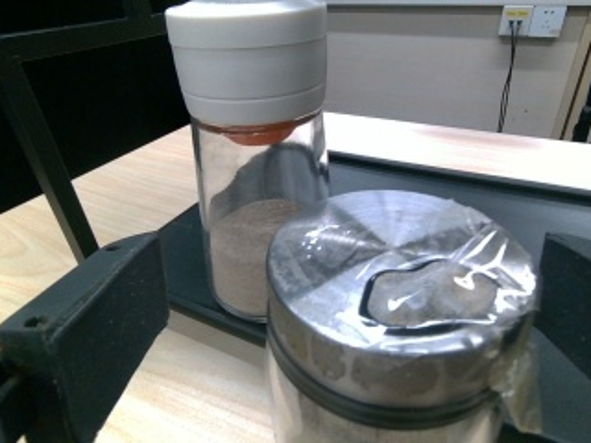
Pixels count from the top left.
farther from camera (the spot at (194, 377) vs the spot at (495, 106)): spot at (495, 106)
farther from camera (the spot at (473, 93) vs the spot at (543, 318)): spot at (473, 93)
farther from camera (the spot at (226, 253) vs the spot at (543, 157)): spot at (543, 157)
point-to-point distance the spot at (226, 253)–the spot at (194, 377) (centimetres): 6
